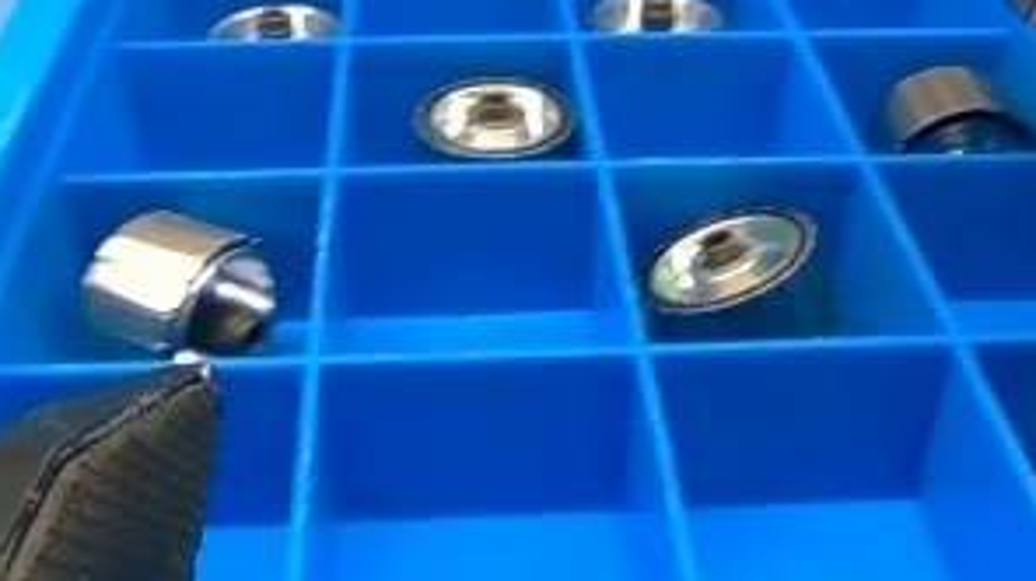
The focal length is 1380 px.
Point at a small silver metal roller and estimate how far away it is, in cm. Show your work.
Position in the image: (173, 281)
Edges: (82, 281), (271, 281)
Size in the image = 271 - 82 = 189 px
Actual size ≈ 3.3 cm
Depth = focal length × actual size / size in the image = 1380 × 3.3 / 189 = 24.1 cm
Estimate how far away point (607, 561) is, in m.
0.233
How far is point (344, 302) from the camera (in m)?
0.268
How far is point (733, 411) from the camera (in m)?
0.229
